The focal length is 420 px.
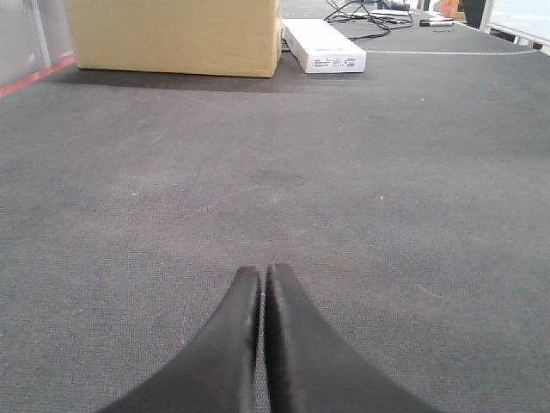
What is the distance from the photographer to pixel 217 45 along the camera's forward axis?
3.069 feet

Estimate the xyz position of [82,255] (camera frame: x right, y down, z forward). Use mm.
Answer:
(-164, 61, 386)

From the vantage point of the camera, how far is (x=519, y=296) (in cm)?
34.5

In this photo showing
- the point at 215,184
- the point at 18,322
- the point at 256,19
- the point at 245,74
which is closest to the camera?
the point at 18,322

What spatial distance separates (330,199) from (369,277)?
0.134 metres

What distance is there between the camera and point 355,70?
1.007 m

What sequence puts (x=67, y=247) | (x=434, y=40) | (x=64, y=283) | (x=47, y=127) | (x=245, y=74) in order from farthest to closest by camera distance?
1. (x=434, y=40)
2. (x=245, y=74)
3. (x=47, y=127)
4. (x=67, y=247)
5. (x=64, y=283)

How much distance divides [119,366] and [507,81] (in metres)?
0.992

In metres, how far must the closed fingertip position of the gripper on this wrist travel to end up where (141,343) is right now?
0.214

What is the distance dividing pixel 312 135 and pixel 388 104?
0.755 feet

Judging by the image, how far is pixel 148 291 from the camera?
0.345 metres

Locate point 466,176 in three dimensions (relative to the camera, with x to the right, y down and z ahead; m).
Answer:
(0.251, -0.013, 0.534)

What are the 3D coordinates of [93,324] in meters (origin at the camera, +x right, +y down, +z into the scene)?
(-0.126, 0.101, 0.315)

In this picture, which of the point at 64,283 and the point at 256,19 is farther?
the point at 256,19

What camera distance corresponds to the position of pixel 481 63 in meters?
1.116

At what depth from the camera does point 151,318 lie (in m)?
0.320

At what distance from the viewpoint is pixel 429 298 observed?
0.342m

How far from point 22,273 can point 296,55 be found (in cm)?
92.0

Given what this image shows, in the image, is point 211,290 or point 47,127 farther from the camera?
point 47,127

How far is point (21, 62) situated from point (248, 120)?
0.698 m

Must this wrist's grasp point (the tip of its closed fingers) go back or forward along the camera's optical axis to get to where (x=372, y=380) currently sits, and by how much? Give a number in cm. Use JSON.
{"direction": "back", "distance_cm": 5.3}

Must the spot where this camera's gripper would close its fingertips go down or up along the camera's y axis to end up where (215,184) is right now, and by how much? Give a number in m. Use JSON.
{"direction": "up", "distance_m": 0.034}

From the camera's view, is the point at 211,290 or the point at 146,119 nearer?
the point at 211,290

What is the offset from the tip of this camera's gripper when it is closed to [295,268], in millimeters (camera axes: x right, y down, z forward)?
(26, 41, 252)

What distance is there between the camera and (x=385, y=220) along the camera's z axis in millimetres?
442

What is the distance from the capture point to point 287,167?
1.821 feet

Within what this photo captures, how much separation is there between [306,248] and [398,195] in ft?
0.502
